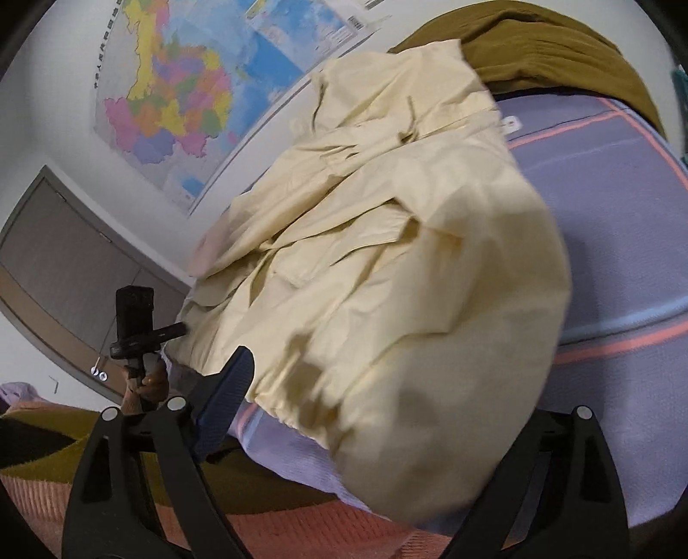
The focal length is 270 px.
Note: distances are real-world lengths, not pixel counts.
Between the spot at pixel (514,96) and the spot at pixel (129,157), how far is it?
approx. 114.1 centimeters
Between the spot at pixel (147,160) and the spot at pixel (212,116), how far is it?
approx. 40.6 centimeters
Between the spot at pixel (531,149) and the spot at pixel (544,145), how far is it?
approx. 1.2 centimeters
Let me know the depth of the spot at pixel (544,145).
approx. 13.8 centimeters
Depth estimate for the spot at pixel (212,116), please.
approx. 52.6 centimeters
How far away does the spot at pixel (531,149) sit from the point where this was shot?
approx. 14.9 centimeters
